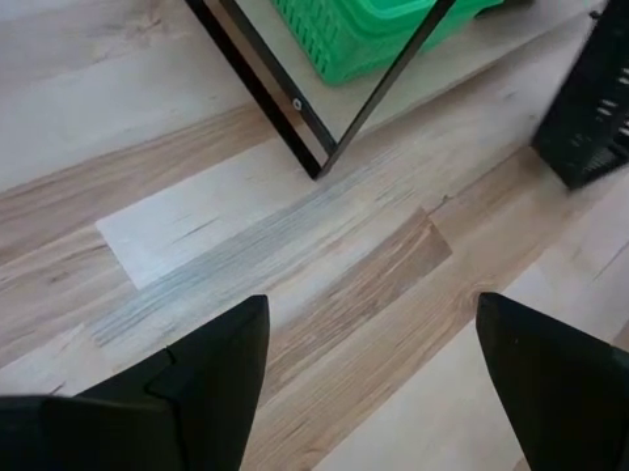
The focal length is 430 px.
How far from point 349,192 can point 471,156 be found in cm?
11.6

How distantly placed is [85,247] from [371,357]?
0.17m

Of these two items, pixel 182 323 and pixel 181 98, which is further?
pixel 181 98

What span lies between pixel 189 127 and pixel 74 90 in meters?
0.07

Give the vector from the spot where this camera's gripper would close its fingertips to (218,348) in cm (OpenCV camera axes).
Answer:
(-3.2, 0.0, -3.4)

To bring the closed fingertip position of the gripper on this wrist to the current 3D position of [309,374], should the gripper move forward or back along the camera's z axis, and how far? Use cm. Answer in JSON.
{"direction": "forward", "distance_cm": 13.5}

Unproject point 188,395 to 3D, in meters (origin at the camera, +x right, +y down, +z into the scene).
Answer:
(-0.018, 0.023, 0.062)

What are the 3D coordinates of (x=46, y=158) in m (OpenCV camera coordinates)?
(-0.144, -0.041, 0.235)

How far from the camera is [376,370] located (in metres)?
0.26

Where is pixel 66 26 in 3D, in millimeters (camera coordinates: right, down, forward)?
(-148, -125, 261)

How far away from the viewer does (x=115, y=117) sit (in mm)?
254

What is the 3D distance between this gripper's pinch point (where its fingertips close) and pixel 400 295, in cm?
17.4

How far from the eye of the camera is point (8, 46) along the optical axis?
0.808ft

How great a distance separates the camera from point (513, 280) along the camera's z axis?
310 millimetres

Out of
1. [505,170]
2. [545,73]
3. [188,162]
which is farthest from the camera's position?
[545,73]

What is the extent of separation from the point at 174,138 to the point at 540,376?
24.0cm

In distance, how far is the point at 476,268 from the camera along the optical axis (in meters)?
0.30

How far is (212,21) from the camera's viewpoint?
0.962 ft

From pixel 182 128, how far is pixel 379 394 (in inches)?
7.93

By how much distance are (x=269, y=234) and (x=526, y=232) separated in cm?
20.6

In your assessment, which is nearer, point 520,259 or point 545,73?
point 520,259

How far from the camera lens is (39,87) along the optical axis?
0.804 ft

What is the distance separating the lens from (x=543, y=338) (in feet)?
0.25

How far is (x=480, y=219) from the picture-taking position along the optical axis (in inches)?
12.47

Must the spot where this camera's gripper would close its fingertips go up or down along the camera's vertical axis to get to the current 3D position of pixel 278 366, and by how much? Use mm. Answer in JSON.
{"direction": "down", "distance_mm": 54}

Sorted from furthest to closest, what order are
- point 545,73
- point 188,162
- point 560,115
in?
point 545,73 → point 560,115 → point 188,162

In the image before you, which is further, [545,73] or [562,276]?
[545,73]
